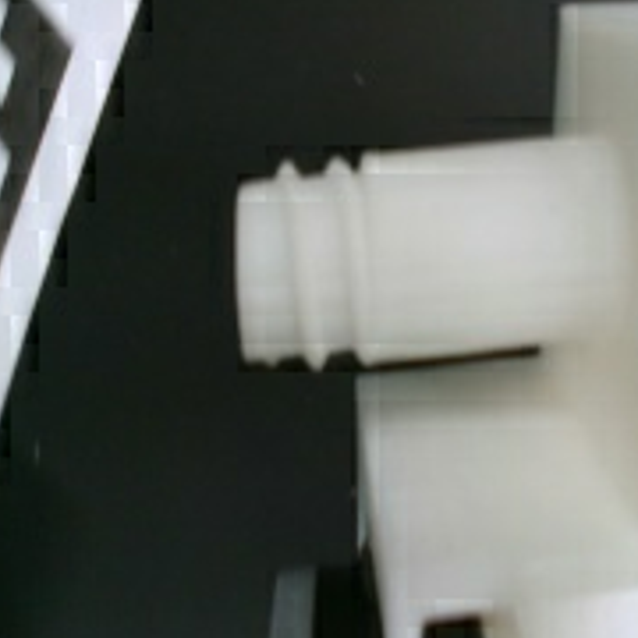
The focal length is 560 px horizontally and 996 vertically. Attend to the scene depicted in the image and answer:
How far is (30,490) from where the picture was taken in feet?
0.535

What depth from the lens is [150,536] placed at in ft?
0.527

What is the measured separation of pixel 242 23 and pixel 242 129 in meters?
0.015

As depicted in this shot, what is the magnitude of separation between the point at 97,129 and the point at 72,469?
0.053 metres

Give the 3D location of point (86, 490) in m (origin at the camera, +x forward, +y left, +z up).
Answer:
(0.161, 0.064, -0.027)

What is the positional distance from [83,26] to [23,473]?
71 millimetres

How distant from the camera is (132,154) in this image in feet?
0.502

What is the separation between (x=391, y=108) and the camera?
0.476 feet

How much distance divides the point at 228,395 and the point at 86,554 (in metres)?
0.048

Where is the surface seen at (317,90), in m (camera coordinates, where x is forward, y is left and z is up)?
(0.147, 0.000, 0.034)

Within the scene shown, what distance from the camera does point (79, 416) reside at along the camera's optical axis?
16.0 centimetres

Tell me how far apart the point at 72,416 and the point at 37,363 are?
0.013m

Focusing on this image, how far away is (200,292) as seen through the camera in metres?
0.154

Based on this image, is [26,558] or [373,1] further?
[26,558]

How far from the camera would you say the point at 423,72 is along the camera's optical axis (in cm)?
14.4

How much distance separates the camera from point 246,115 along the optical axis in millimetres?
149

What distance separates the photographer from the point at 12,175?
156mm

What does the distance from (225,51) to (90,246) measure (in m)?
0.047

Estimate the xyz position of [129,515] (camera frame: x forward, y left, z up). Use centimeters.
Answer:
(16.1, 5.3, -3.1)
